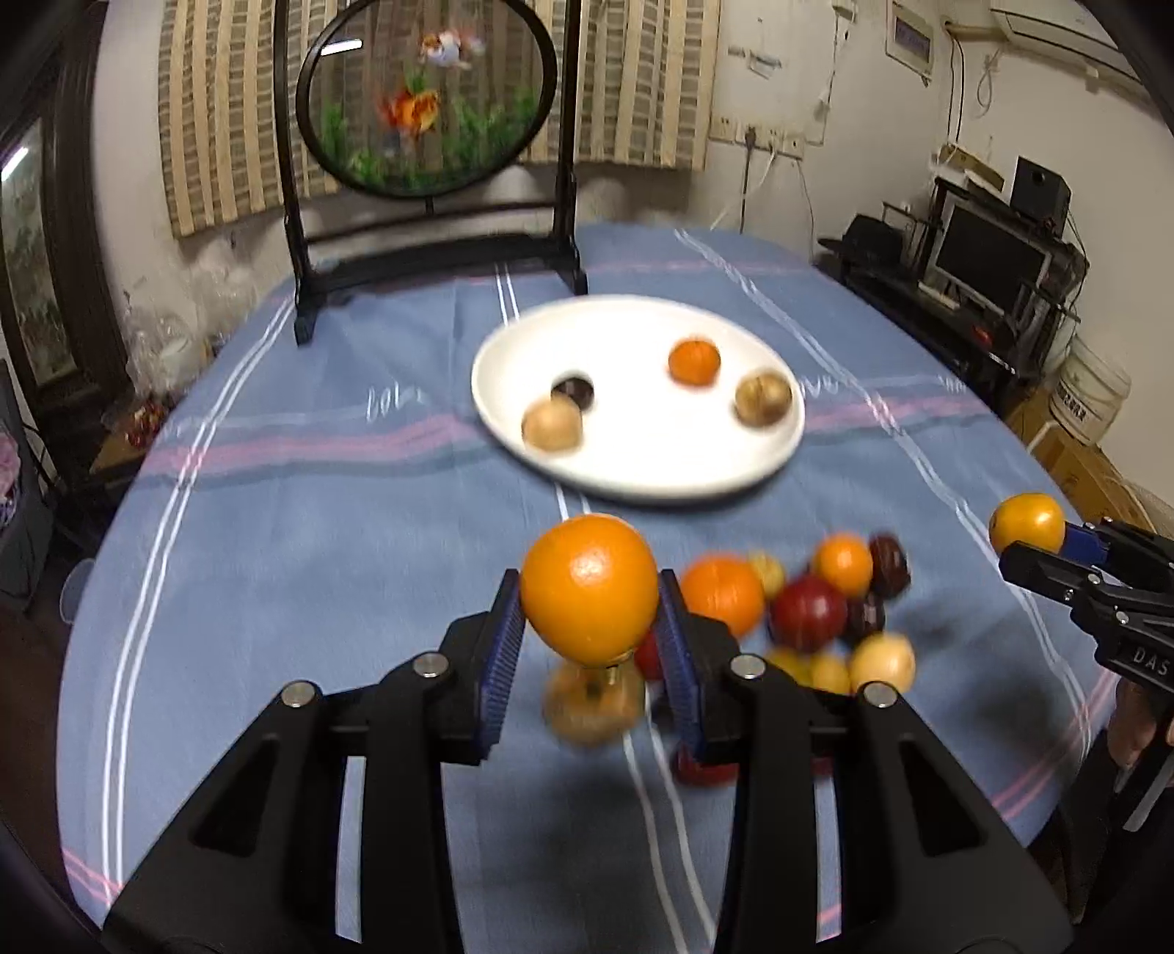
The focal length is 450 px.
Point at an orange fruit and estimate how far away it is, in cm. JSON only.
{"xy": [588, 574], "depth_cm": 9.9}
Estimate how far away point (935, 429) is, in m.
0.35
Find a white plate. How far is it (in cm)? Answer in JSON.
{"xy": [658, 439], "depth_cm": 32.2}
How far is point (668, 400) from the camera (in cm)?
35.6
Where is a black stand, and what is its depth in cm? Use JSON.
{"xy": [552, 249], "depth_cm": 53.2}
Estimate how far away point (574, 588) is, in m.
0.10
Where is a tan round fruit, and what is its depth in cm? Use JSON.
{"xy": [882, 657], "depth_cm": 17.1}
